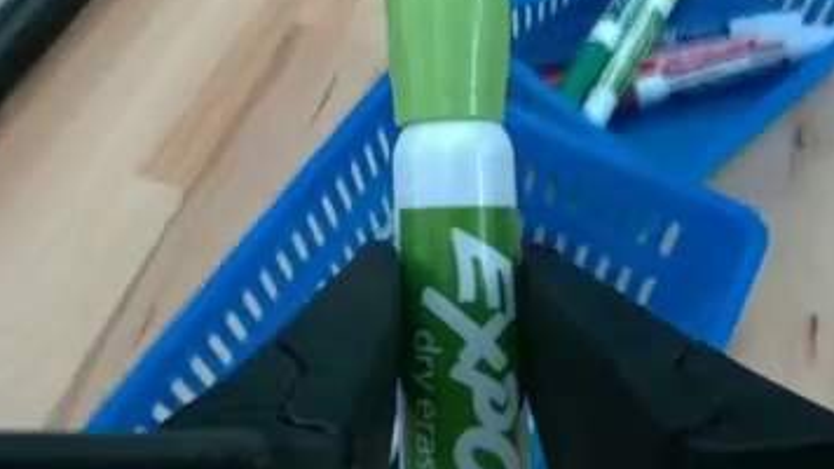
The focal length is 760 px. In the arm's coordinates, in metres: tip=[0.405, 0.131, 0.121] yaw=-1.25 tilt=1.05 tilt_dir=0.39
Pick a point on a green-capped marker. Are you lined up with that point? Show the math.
Green-capped marker: at (448, 193)
Spot straight below the gripper: (464, 282)
Gap right in the picture ~ -0.001 m
Gap up in the picture ~ 0.001 m
Picture right, in the arm's axes = (cos(yaw), sin(yaw)) = (cos(-1.25), sin(-1.25)) = (0.315, -0.949)
Picture up, in the arm's axes = (-sin(yaw), cos(yaw)) = (0.949, 0.315)
Move = gap right * picture right + gap up * picture up = -0.001 * (0.315, -0.949) + 0.001 * (0.949, 0.315) = (0.001, 0.001) m
New position = tip + move = (0.405, 0.131) + (0.001, 0.001) = (0.406, 0.132) m
Distance to move = sqrt(0.001**2 + 0.001**2) = 0.001 m
Lined up (within 0.02 m)? 0.001 < 0.02, so yes
